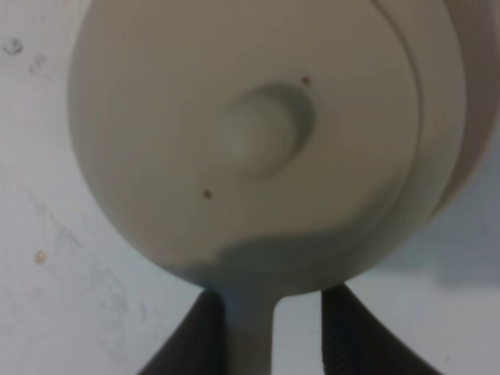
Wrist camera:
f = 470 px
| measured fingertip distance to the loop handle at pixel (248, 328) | 1.4 cm. |
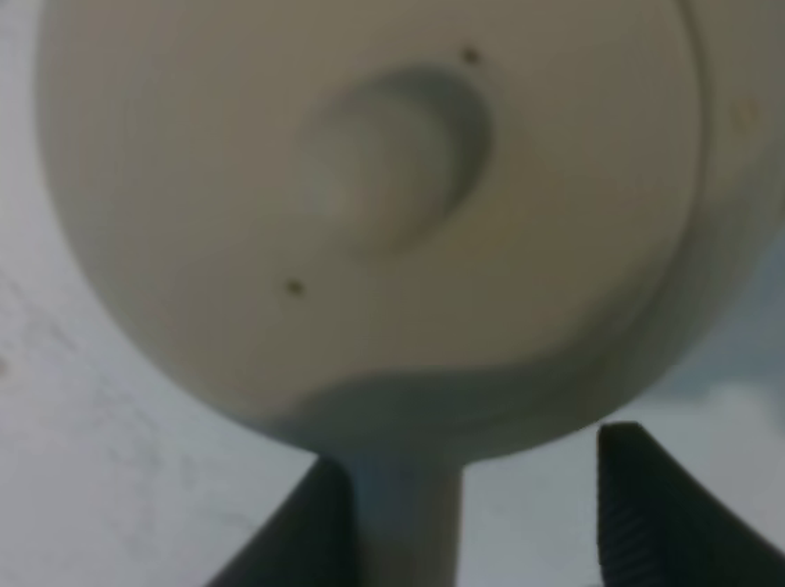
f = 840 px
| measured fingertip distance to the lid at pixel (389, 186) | 4.6 cm. |
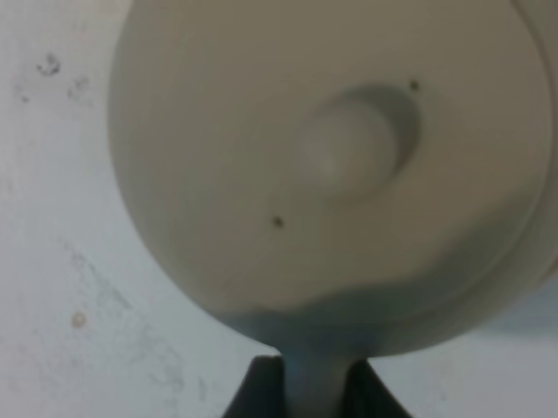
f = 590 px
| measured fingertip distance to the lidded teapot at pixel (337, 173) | 4.5 cm. |
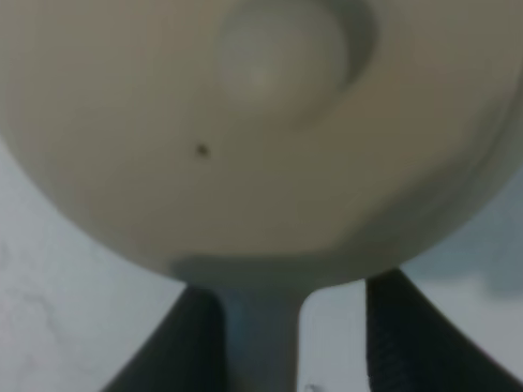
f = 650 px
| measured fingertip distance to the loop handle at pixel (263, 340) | 2.2 cm. |
